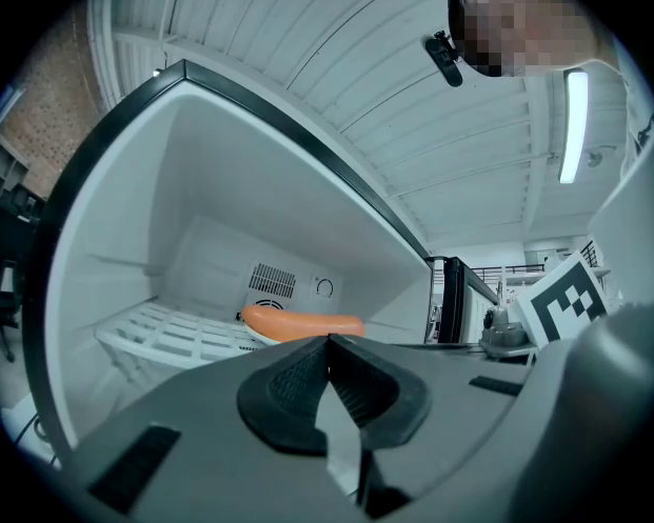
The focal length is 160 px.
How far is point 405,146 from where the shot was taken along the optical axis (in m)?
1.47

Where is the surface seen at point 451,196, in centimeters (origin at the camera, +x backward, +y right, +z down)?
(-193.3, 186.6, -97.7)

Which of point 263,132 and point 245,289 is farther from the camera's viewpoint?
point 245,289

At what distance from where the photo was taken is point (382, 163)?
70.72 inches

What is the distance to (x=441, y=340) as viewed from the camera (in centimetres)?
20.8

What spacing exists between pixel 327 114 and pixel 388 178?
1.18m

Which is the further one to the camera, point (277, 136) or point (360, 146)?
point (360, 146)

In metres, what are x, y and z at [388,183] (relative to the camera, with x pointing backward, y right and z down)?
(-2.089, 0.887, -1.132)

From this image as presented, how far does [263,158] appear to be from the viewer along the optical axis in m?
0.10

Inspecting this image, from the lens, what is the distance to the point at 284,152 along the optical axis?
0.10m

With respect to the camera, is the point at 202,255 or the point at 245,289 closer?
the point at 202,255

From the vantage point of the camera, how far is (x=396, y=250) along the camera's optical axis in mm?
208

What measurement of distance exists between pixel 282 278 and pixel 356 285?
6.51 inches

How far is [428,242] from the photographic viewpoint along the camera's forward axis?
306.3 centimetres

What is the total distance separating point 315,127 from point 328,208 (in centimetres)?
172.9

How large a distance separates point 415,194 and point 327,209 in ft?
8.55

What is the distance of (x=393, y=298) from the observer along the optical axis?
28.6 cm
